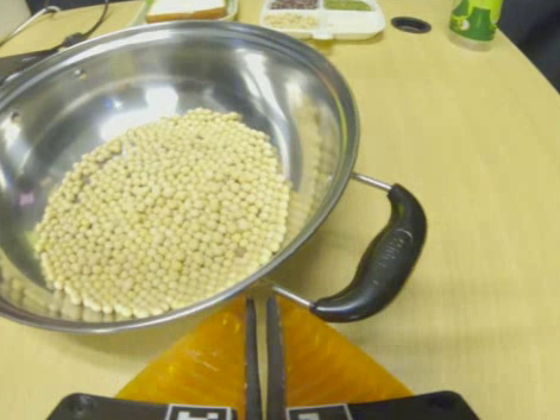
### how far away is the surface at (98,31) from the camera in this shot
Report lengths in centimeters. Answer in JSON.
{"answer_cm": 47.8}

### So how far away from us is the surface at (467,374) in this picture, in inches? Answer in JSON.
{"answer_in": 6.6}

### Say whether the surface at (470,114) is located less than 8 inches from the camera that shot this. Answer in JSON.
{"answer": false}

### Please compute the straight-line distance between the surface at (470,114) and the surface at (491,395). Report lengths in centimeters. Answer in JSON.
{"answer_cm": 26.1}

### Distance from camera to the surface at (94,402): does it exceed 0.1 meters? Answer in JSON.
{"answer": false}

